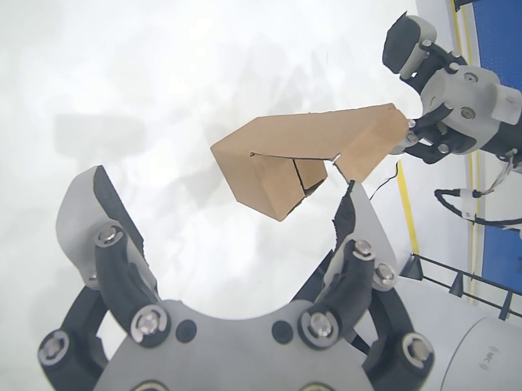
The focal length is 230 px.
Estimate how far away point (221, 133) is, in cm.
26.3
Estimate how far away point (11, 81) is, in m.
0.160
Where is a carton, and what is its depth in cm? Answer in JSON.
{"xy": [278, 155], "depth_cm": 17.0}
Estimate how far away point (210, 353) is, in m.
0.052
